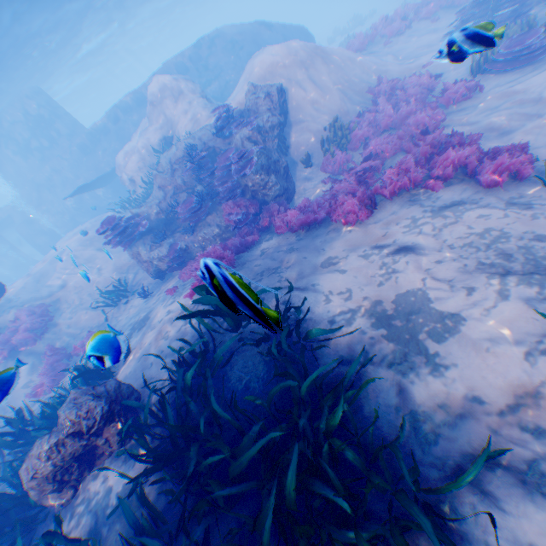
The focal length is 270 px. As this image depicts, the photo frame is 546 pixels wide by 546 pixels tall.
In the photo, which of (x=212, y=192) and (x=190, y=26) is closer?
(x=212, y=192)

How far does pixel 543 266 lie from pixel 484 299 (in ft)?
3.14

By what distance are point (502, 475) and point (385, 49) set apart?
63.7ft

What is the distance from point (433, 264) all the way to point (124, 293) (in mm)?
11530

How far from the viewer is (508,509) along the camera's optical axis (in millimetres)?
2654

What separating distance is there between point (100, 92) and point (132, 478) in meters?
70.3

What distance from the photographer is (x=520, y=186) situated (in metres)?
5.44

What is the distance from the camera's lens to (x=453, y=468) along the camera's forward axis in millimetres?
2992

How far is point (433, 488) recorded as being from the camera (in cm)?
280

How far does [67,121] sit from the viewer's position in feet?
78.3

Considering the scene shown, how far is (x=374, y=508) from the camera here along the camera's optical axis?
297cm

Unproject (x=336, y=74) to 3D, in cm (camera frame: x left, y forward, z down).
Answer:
(-276, 1185, -861)

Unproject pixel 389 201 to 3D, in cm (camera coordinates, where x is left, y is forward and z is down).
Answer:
(-284, 665, -173)

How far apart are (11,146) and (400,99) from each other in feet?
105

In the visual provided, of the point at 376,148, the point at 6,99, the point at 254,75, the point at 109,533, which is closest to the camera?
the point at 109,533

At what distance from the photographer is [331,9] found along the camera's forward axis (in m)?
79.4

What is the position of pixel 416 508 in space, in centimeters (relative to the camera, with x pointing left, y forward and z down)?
(-132, 251, 217)

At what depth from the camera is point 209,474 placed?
3.46 m

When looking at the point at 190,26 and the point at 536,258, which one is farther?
the point at 190,26

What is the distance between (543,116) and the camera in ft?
22.1

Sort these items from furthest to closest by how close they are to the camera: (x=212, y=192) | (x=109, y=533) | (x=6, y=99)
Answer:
(x=6, y=99) → (x=212, y=192) → (x=109, y=533)

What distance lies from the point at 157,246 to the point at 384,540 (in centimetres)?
1034

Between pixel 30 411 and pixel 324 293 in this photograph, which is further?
pixel 30 411
